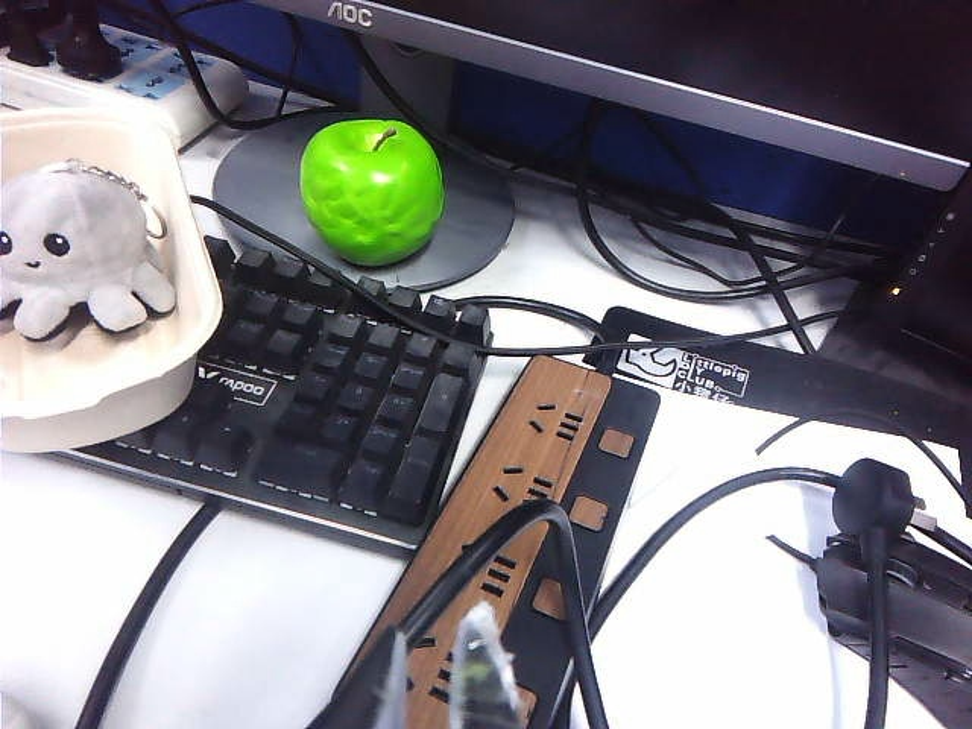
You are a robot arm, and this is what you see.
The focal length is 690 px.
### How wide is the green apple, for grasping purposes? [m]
0.08 metres

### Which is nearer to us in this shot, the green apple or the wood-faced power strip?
the wood-faced power strip

